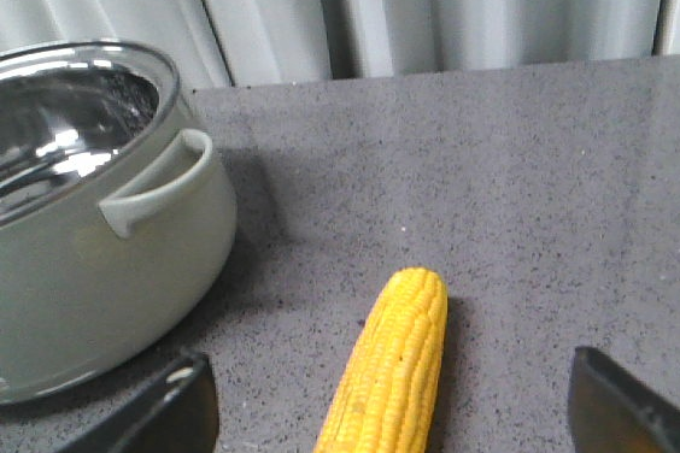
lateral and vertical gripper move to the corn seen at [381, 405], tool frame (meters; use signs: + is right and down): -0.003, 0.103
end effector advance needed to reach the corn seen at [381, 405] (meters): 0.132
